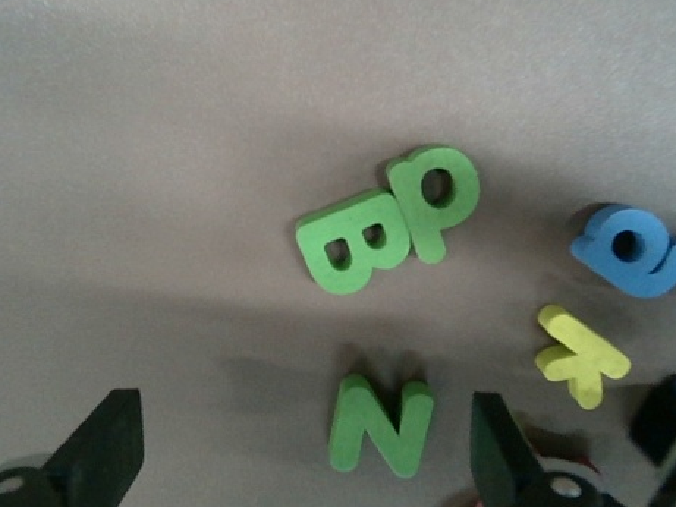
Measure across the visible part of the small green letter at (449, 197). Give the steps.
Actual size ≈ 2.3 cm
Endpoints: (403, 215), (478, 186)
Size in pixels = √((478 - 403)² + (215 - 186)²) = 80 px
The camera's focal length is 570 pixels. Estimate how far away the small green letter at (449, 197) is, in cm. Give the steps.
Distance from the camera = focal length · actual size / size in pixels = 570 · 2.3 / 80 = 16.4 cm
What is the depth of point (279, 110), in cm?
16.3
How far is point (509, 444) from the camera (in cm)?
12.2
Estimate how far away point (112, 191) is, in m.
0.17
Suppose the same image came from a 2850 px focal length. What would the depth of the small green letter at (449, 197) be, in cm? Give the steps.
Distance from the camera = focal length · actual size / size in pixels = 2850 · 2.3 / 80 = 81.9 cm
